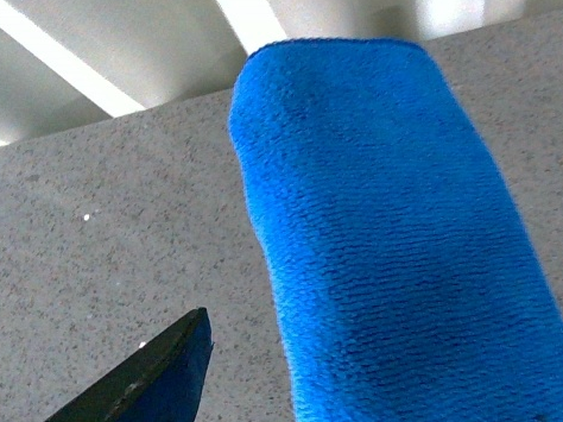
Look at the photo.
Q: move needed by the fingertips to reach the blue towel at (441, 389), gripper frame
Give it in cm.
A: right 1.6, down 3.5, forward 1.4
